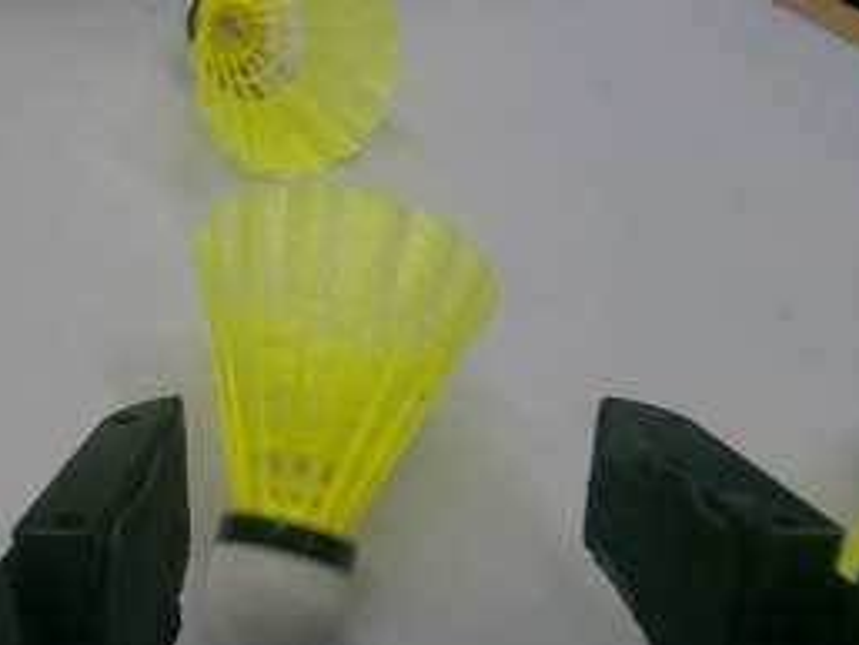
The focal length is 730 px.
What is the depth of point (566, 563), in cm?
15.4
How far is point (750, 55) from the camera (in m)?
0.292
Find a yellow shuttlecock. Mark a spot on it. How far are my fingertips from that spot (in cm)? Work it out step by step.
Where the fingertips would meet: at (387, 443), depth ~ 11.2 cm
Yellow shuttlecock: at (292, 58), depth ~ 21.7 cm
Ahead = object depth - fingertip depth = 21.7 - 11.2 = 10.5 cm
Right of the fingertips ~ -2.0 cm
Down from the fingertips ~ -10.9 cm
Distance = sqrt(ahead**2 + right**2 + down**2) = sqrt(10.5**2 + (-2.0)**2 + (-10.9)**2) = 15.3 cm
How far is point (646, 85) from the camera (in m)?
0.271
